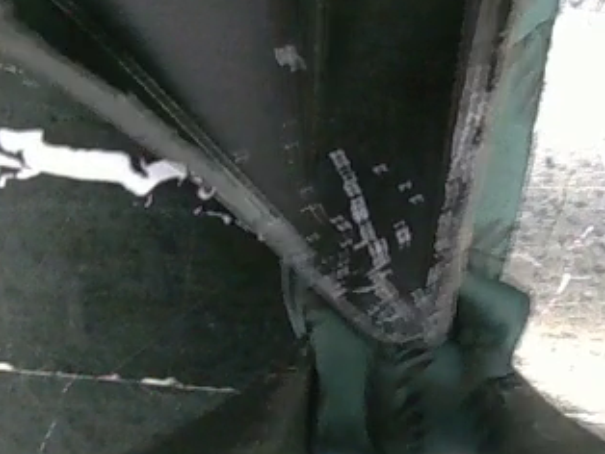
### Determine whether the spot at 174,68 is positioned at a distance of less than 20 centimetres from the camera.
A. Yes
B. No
A.

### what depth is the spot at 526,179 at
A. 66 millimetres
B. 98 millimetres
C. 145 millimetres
C.

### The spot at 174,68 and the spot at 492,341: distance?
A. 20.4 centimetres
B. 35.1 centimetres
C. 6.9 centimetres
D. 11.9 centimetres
C.

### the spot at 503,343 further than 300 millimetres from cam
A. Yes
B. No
B.

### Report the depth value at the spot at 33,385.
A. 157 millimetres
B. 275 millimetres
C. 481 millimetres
A.

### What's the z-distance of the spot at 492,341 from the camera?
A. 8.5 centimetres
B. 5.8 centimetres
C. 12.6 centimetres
C.

